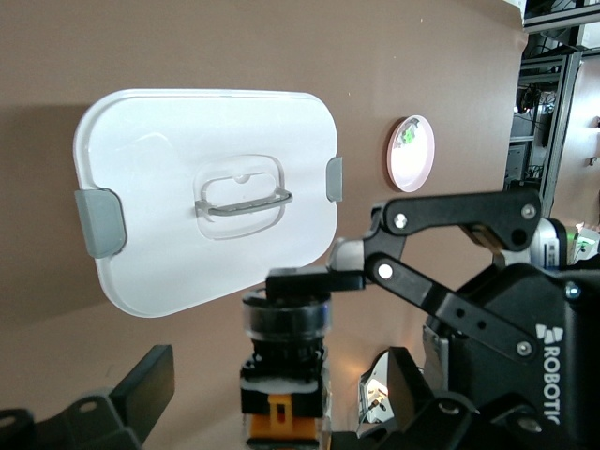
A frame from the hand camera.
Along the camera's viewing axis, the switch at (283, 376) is 156mm out.
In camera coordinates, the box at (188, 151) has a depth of 375mm.
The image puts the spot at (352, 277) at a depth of 173mm.
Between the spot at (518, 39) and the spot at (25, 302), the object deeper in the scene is the spot at (518, 39).
